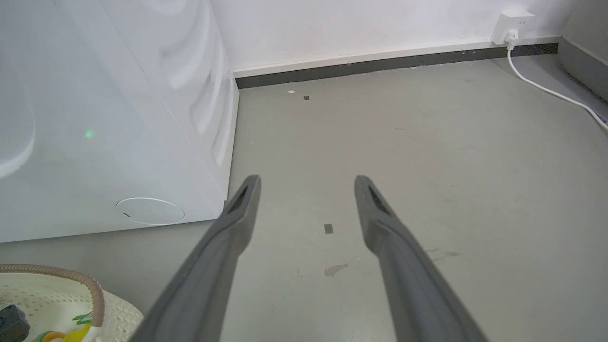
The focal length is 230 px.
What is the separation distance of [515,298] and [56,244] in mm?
919

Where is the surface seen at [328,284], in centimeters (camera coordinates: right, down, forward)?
(4.7, 20.7, 41.8)

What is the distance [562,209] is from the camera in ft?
1.503

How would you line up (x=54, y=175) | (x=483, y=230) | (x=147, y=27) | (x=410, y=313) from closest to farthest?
(x=410, y=313) < (x=147, y=27) < (x=54, y=175) < (x=483, y=230)

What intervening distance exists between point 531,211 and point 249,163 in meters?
0.635

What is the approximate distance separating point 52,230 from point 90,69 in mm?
444

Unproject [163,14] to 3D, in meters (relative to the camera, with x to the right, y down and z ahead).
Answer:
(-0.207, -0.231, 0.338)

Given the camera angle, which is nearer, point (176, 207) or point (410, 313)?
point (410, 313)

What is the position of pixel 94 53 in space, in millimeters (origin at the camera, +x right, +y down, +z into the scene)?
(-189, -105, 205)

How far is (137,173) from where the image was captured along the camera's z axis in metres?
0.339

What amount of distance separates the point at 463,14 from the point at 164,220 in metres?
0.974

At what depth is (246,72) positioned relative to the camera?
2.512 ft

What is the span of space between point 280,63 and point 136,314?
2.361 ft

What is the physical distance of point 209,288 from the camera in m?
0.060

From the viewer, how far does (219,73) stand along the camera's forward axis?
1.966ft

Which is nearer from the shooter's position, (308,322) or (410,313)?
(410,313)

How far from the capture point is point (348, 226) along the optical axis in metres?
0.481

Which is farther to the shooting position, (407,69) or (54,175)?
(407,69)

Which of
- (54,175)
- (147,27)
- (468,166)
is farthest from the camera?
(468,166)

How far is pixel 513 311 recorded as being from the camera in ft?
1.198

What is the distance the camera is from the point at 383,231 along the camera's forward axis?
0.268 ft

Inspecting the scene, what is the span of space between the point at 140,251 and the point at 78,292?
0.409ft

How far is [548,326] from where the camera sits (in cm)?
34.6
